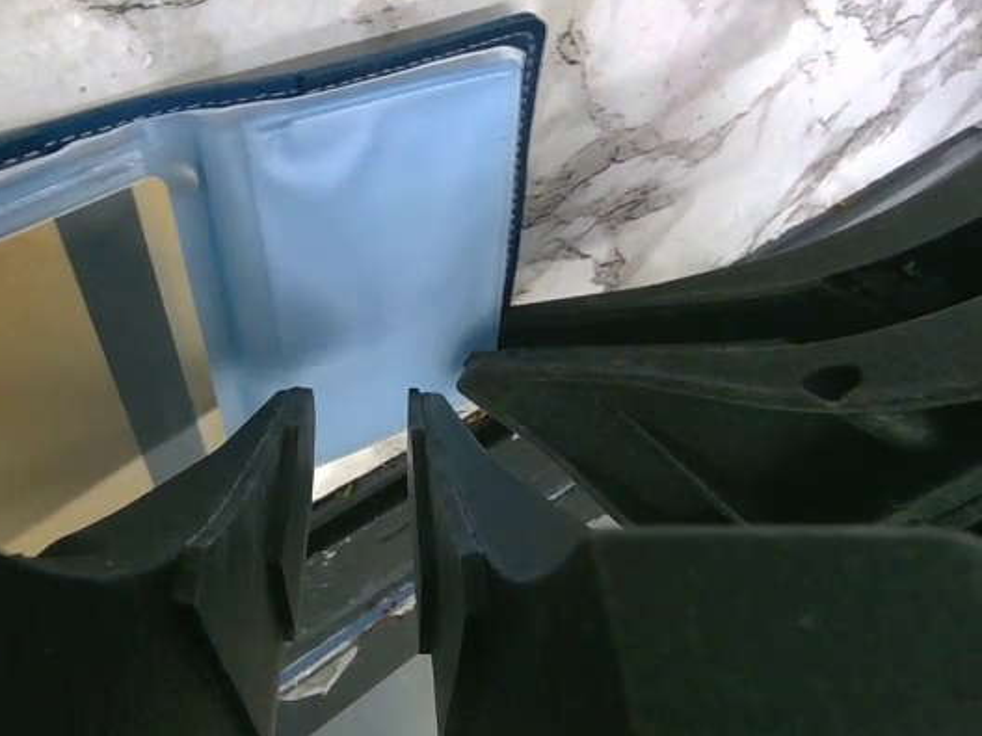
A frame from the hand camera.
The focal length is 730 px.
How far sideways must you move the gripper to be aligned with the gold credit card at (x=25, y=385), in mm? 53 millimeters to the left.
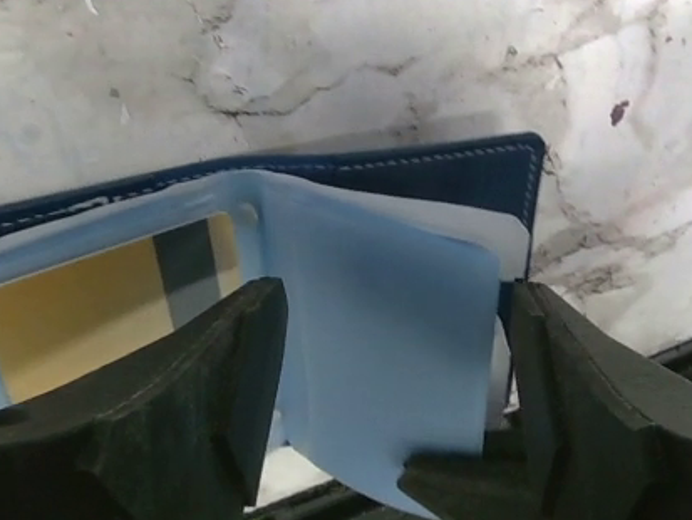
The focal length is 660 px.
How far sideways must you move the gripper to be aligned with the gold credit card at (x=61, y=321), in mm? 72 millimeters to the left.
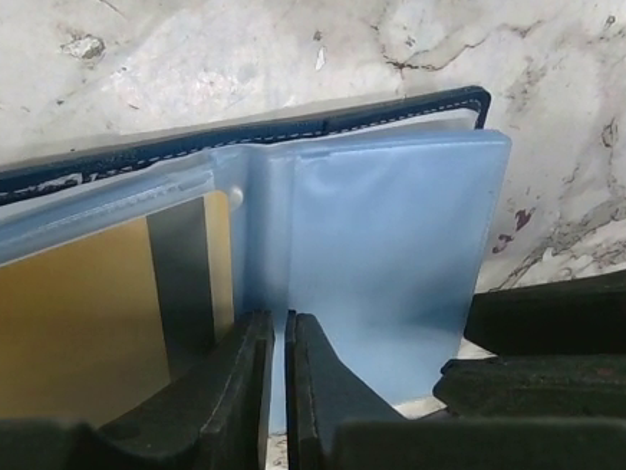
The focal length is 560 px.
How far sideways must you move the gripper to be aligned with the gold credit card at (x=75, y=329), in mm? 40 millimeters to the left.
